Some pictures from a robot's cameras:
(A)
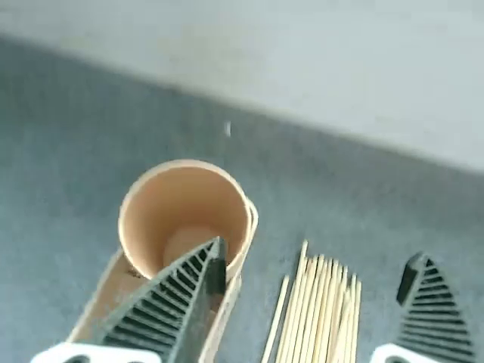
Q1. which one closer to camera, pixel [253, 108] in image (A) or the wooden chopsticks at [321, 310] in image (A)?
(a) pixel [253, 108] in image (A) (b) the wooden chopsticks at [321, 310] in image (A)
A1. (b) the wooden chopsticks at [321, 310] in image (A)

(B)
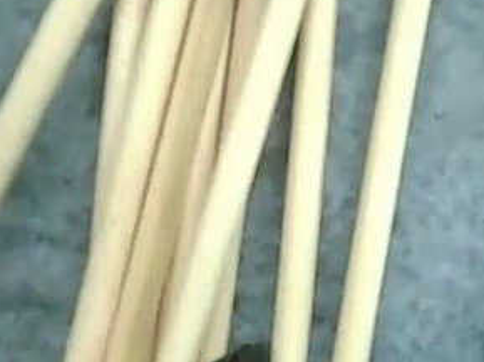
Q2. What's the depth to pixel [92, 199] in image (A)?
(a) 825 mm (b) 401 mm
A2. (b) 401 mm

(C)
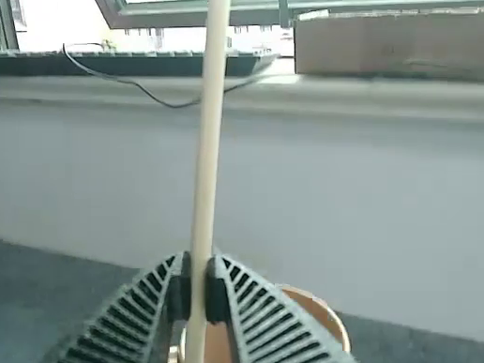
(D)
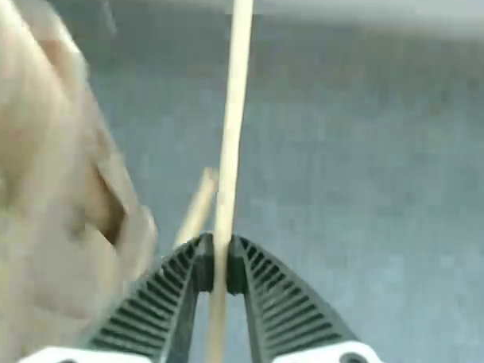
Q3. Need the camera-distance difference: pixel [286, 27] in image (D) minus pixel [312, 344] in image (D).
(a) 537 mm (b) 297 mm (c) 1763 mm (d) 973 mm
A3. (b) 297 mm

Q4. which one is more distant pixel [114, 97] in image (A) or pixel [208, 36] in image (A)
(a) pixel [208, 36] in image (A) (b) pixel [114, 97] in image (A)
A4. (b) pixel [114, 97] in image (A)

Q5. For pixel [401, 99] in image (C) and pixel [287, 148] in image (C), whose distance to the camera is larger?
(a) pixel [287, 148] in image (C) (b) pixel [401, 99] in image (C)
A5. (a) pixel [287, 148] in image (C)

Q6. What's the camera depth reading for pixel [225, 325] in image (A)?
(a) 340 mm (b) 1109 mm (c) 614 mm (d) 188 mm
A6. (a) 340 mm

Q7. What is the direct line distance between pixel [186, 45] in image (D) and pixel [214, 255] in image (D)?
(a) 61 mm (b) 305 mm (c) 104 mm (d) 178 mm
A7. (b) 305 mm

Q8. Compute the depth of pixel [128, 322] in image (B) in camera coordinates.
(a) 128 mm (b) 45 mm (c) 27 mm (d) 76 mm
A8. (a) 128 mm

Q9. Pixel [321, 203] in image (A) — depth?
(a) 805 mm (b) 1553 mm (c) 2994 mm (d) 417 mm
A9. (d) 417 mm

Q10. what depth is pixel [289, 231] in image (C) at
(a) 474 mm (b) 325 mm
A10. (a) 474 mm

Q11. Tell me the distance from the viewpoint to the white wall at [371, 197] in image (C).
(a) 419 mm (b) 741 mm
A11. (a) 419 mm

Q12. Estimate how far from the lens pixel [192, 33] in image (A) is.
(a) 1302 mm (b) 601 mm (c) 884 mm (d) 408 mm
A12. (d) 408 mm

